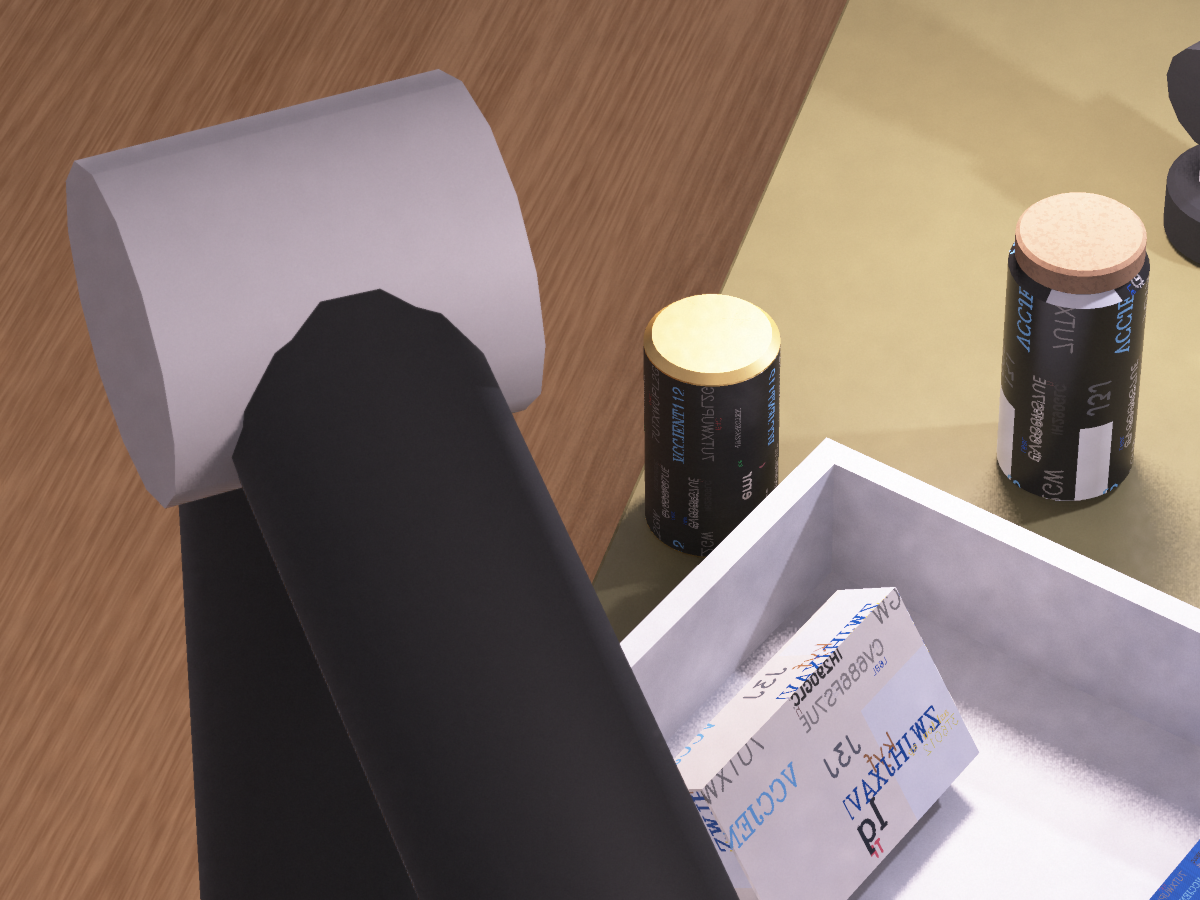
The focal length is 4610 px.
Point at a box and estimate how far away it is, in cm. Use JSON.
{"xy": [827, 753], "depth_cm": 207.5}
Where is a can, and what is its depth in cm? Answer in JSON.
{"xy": [709, 418], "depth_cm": 220.7}
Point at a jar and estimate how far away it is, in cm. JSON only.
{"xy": [1072, 346], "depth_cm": 222.5}
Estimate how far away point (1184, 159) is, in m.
2.446
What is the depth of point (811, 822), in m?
2.065
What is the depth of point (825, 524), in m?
2.234
